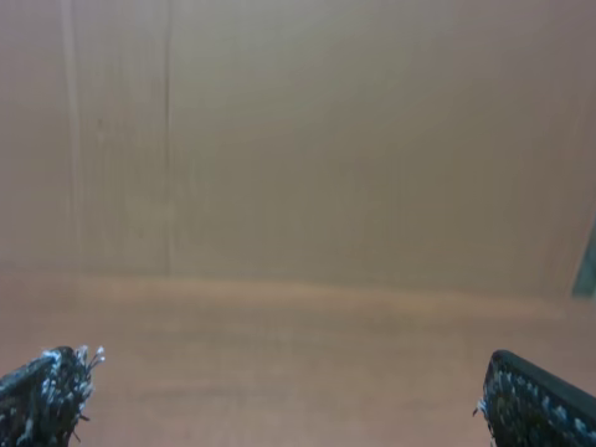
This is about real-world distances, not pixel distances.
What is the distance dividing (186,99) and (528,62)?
48.6 cm

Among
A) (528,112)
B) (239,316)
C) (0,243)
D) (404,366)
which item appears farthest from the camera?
(0,243)

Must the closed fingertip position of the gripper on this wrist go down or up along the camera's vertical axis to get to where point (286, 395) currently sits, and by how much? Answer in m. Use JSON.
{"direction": "down", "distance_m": 0.138}

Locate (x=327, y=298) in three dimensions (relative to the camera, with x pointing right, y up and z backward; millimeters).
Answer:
(44, -113, -608)

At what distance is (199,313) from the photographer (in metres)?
0.545

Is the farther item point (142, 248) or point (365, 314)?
point (142, 248)

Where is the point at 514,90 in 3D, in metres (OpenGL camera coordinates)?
(0.310, 0.191, -0.577)

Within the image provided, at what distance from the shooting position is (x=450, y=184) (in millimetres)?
617

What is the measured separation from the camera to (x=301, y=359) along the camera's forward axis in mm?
463

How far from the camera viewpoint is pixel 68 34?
0.545 m

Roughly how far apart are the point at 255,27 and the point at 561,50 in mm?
428

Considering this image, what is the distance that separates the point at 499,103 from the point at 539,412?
23.62 inches

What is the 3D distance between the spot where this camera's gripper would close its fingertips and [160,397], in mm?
348

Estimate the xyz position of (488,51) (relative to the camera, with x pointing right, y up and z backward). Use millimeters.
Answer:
(265, 240, -561)

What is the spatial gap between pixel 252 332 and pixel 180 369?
0.106 m

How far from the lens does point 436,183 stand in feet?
2.019

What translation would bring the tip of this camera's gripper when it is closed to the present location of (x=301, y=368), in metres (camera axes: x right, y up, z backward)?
(0.005, -0.126, -0.353)

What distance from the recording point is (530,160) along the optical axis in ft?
1.994

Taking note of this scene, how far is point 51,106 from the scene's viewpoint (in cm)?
57.2

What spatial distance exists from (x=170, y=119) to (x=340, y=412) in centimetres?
44.7

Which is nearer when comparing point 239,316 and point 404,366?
point 404,366

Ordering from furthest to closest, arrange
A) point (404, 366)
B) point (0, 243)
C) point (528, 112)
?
1. point (0, 243)
2. point (528, 112)
3. point (404, 366)

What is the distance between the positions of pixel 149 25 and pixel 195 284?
1.244ft

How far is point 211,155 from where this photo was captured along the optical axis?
597 mm

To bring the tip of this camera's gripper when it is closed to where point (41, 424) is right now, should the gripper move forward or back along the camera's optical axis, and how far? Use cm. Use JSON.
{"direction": "back", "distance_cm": 1.9}

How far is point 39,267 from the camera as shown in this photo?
64.0cm
